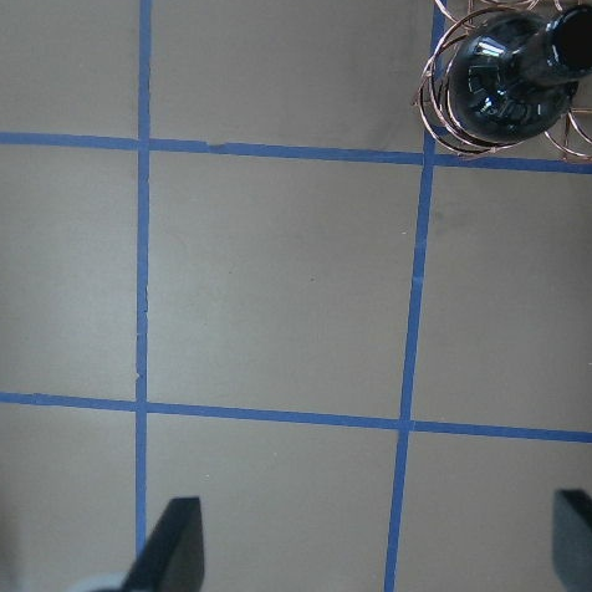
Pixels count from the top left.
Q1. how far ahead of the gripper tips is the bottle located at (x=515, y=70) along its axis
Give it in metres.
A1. 0.137 metres ahead.

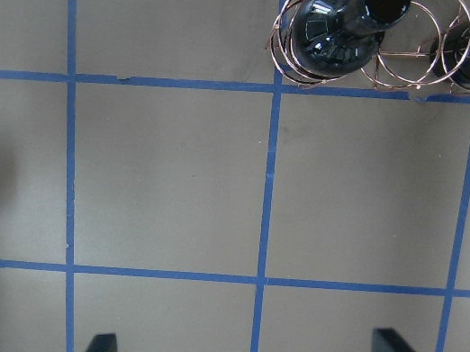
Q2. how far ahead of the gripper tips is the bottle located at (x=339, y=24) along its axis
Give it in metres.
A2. 0.139 metres ahead.

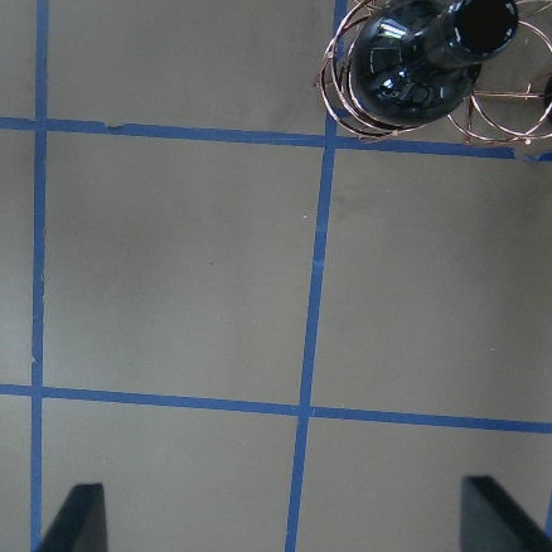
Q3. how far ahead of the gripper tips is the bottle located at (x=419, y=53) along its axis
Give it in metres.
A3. 0.134 metres ahead.

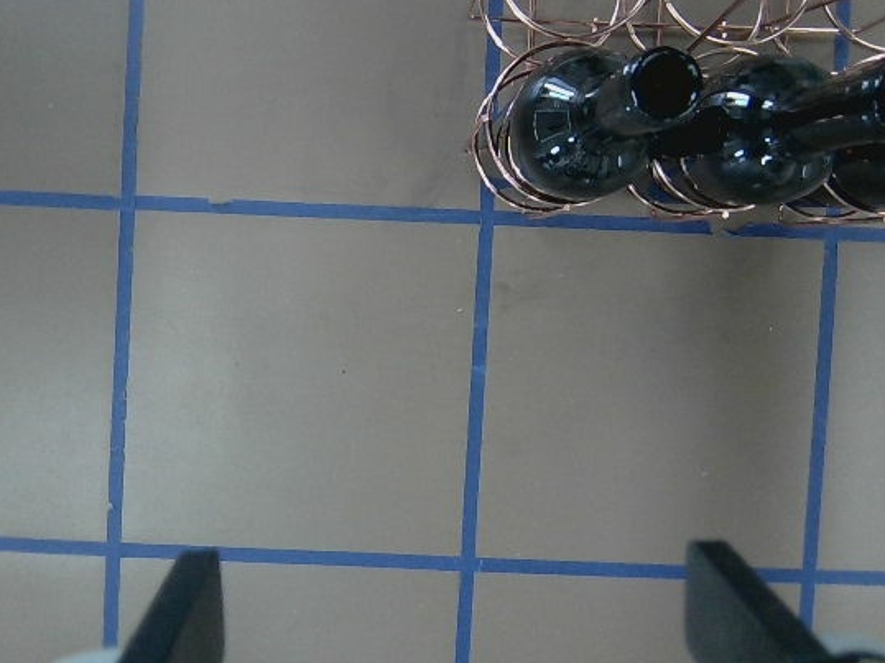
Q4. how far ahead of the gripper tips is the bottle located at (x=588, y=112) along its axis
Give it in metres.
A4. 0.168 metres ahead.

